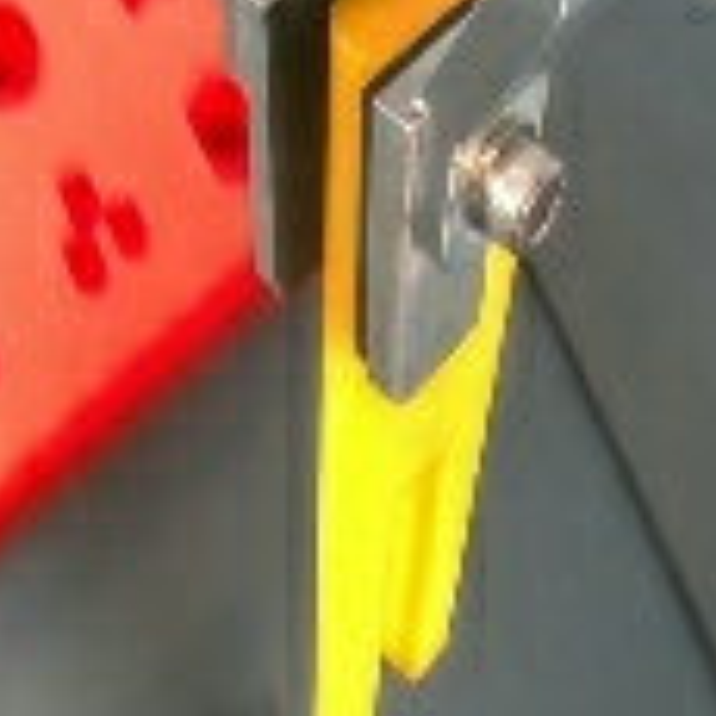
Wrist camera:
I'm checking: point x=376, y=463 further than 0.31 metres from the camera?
nope

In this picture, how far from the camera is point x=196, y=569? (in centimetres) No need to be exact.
40 centimetres

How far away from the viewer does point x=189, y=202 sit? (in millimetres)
391 millimetres

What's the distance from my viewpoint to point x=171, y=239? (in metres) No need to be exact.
0.38 metres

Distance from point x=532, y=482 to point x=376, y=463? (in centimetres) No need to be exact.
29 centimetres

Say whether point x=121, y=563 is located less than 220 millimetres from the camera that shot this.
nope

